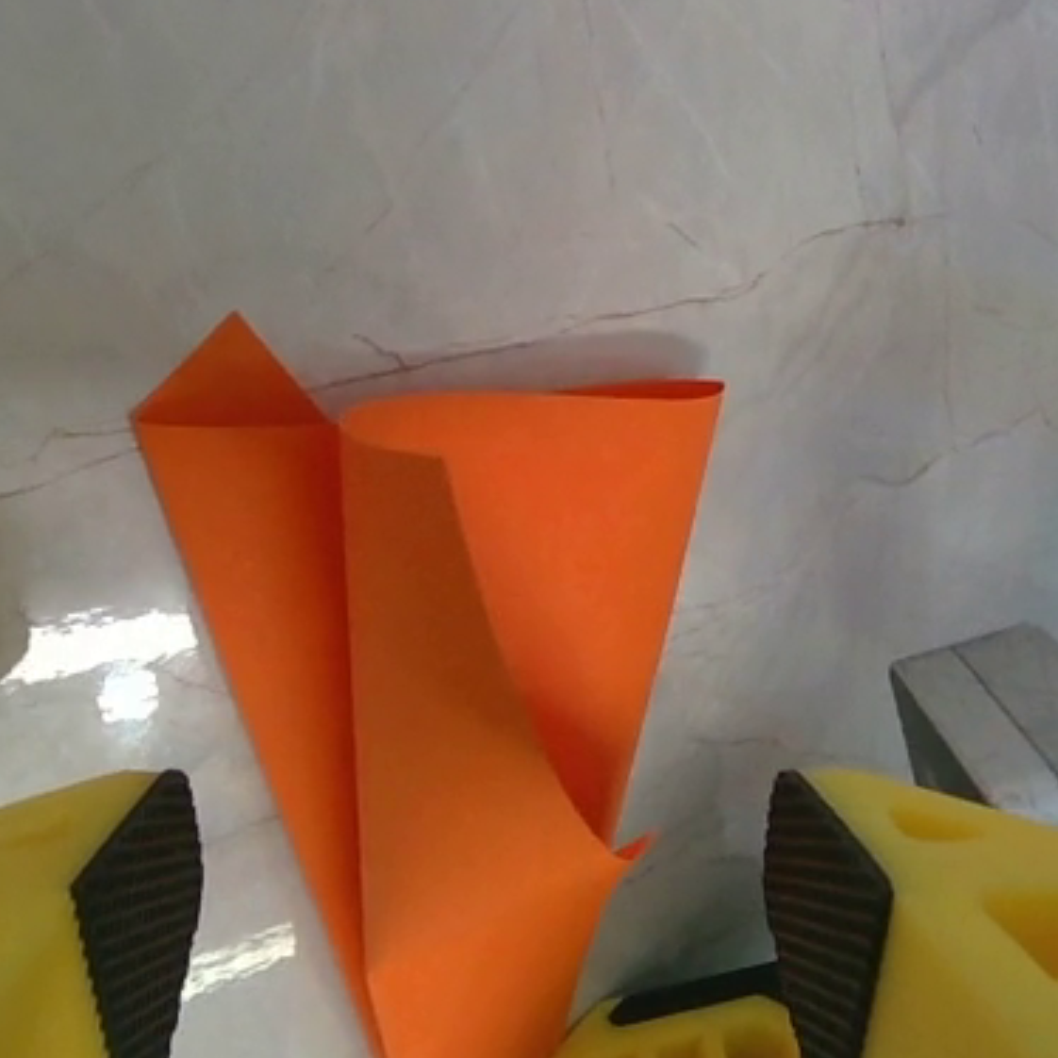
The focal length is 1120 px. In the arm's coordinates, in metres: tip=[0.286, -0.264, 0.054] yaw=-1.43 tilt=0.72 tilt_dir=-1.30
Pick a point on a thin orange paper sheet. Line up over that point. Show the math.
Thin orange paper sheet: at (434, 578)
Going straight down, the gripper lands at: (266, 655)
Offset right in the picture: about 0.014 m
Offset up in the picture: about 0.009 m
Picture right, in the arm's axes = (cos(yaw), sin(yaw)) = (cos(-1.43), sin(-1.43)) = (0.140, -0.990)
Picture up, in the arm's axes = (-sin(yaw), cos(yaw)) = (0.990, 0.140)
Move = offset right * picture right + offset up * picture up = 0.014 * (0.140, -0.990) + 0.009 * (0.990, 0.140) = (0.011, -0.013) m
New position = tip + move = (0.286, -0.264) + (0.011, -0.013) = (0.297, -0.277) m
Distance to move = sqrt(0.011^2 + (-0.013)^2) = 0.017 m
Lined up to begin with (within 0.02 m)? 0.017 < 0.02, so yes
